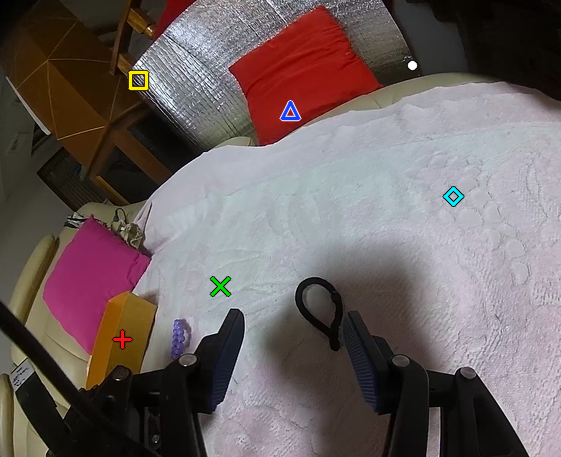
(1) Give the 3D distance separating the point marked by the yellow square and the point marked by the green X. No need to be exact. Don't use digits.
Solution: One thousand fifty-five millimetres
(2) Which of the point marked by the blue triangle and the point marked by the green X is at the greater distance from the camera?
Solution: The point marked by the blue triangle
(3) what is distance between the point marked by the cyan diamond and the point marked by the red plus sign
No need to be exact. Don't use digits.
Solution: Four hundred seventy-nine millimetres
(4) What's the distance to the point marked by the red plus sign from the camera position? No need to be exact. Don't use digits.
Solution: Two hundred ninety-six millimetres
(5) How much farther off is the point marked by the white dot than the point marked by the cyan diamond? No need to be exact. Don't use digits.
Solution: Four hundred thirty-nine millimetres
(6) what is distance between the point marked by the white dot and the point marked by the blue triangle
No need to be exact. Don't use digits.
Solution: Five hundred two millimetres
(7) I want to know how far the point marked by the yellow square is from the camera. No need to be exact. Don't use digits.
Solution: Seven hundred seventy-nine millimetres
